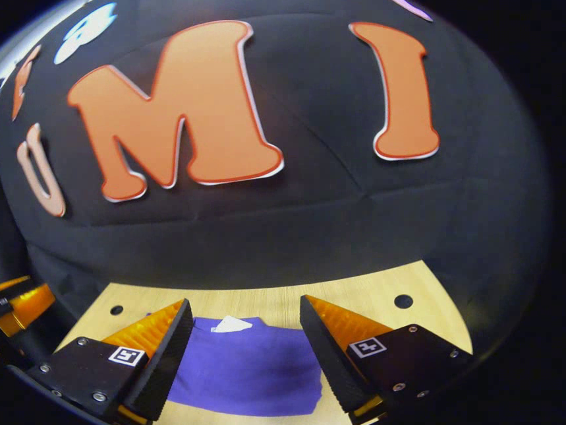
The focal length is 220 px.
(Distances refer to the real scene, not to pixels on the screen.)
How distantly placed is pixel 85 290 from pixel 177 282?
0.483 metres

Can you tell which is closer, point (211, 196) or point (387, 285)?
point (211, 196)

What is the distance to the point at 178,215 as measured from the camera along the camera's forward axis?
1.182 feet

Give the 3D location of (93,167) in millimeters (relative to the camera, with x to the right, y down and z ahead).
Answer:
(-352, -100, 273)

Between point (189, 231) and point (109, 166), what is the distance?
219 millimetres

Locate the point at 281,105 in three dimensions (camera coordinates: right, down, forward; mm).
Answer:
(6, -165, 259)

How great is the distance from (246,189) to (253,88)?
0.585ft

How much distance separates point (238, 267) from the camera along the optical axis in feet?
1.562

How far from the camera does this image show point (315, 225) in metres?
0.402

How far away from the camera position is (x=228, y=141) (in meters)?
0.279

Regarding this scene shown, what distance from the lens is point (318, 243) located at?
0.436 metres

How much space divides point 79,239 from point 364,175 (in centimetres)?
73.6

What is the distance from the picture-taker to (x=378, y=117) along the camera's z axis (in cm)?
27.8

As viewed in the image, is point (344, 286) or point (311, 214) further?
point (344, 286)

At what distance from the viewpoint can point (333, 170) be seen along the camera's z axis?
1.083 ft

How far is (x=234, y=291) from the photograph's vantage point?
0.562 meters

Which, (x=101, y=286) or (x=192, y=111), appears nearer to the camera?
(x=192, y=111)

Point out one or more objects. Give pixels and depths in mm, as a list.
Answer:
- small white tag [230, 325]: 427 mm
